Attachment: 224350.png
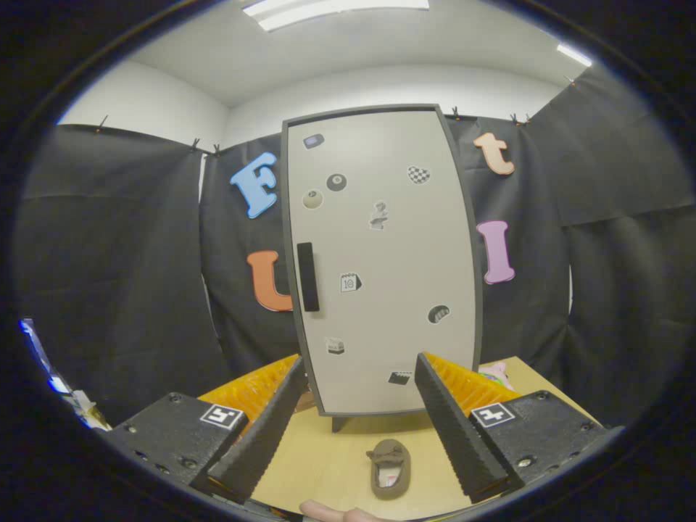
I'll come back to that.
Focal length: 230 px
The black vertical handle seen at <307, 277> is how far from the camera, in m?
0.394
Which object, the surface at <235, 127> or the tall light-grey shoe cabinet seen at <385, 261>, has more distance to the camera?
surface at <235, 127>
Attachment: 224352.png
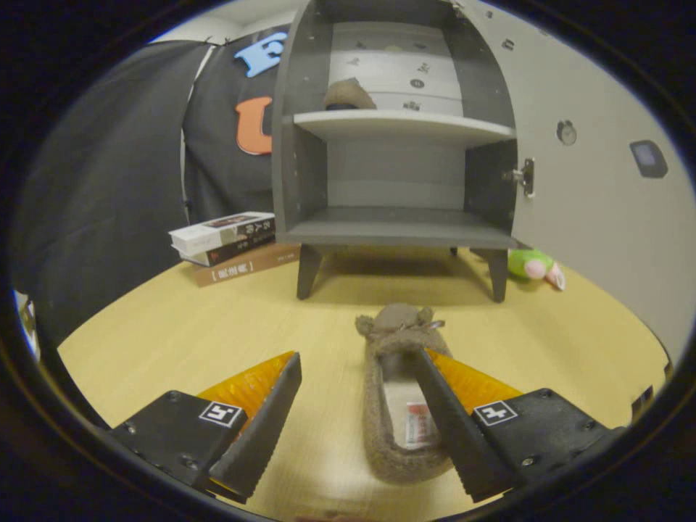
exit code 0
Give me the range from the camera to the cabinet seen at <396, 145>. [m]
0.520
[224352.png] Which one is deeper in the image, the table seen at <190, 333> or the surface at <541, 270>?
surface at <541, 270>
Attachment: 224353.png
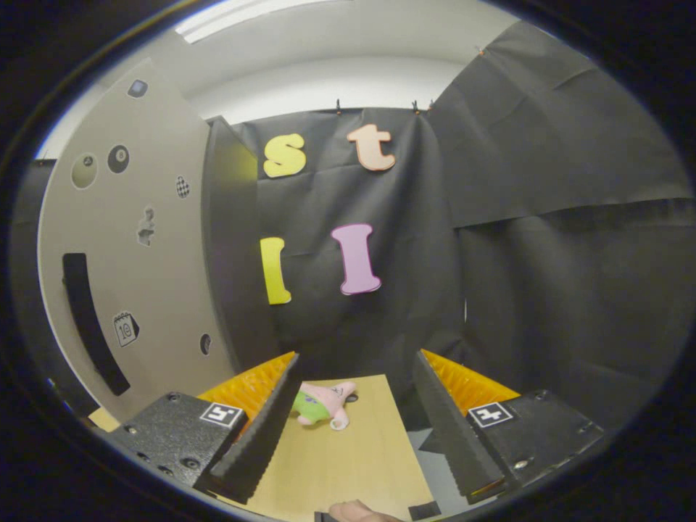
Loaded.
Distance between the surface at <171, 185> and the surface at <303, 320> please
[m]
0.814
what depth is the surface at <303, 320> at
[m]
0.970
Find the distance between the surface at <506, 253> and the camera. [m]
0.617
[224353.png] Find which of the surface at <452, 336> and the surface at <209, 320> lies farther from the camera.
surface at <452, 336>
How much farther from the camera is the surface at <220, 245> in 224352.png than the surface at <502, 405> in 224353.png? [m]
0.409
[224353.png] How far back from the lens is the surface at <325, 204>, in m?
0.950
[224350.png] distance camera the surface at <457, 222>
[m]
0.363
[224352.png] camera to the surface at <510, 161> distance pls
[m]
0.299
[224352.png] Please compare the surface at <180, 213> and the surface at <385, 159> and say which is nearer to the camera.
surface at <385, 159>
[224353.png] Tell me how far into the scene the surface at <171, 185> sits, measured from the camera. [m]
0.301
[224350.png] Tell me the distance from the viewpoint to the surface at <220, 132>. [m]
1.418
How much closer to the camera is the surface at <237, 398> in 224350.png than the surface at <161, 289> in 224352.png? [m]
0.342
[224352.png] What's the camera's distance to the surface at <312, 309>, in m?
0.368
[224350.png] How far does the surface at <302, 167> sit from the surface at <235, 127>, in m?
1.717
